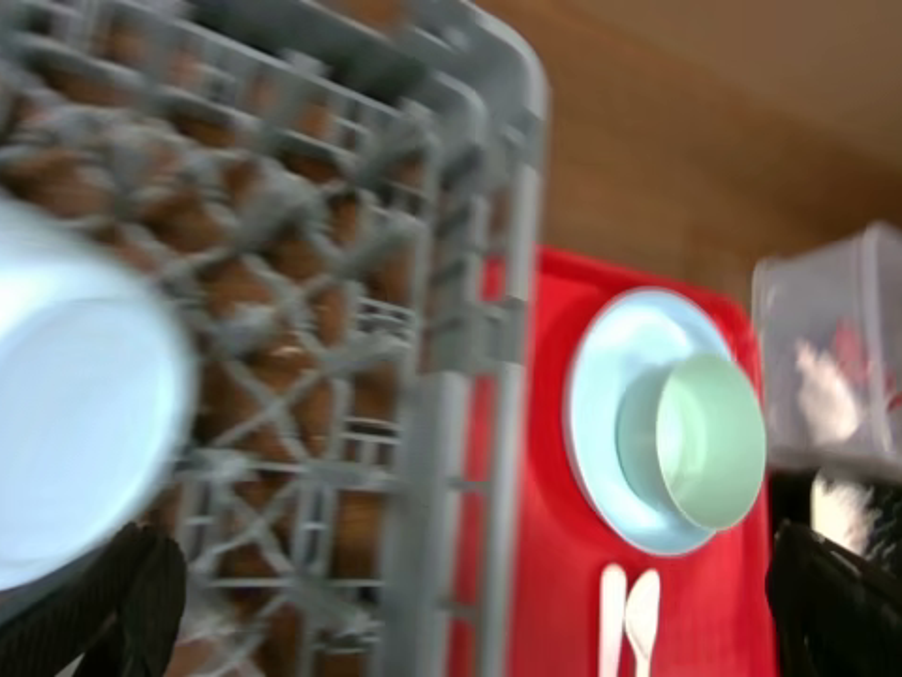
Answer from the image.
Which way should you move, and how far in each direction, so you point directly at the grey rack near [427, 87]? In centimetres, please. 2.6 cm to the left, then 5.0 cm up
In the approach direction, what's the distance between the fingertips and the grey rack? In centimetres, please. 28.0 cm
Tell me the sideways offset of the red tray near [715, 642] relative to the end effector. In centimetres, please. 17.8 cm to the right
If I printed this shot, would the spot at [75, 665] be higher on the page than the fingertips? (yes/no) no
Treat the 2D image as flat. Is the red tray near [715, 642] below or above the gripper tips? below
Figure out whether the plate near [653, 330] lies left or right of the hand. right
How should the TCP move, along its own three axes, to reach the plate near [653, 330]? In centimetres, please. 12.9 cm to the right, then 11.8 cm down, then 33.5 cm forward
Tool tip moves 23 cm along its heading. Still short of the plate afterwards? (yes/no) yes
